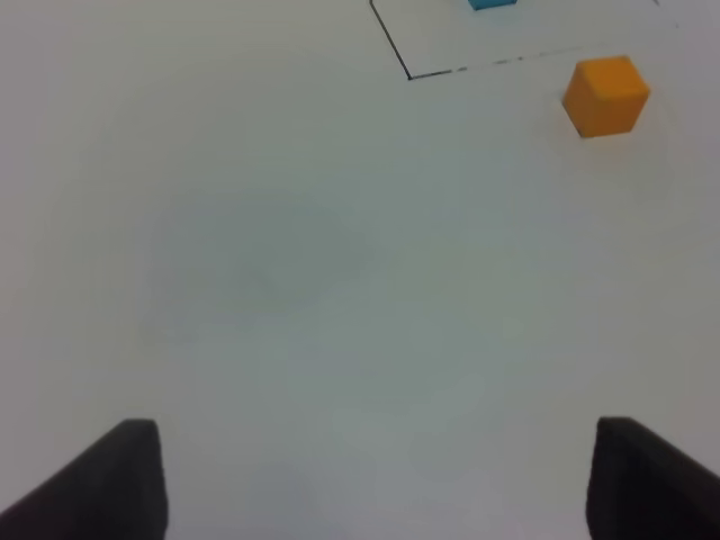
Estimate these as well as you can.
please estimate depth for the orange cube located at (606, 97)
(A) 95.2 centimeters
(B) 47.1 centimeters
B
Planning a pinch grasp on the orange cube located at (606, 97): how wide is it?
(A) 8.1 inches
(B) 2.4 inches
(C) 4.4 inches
B
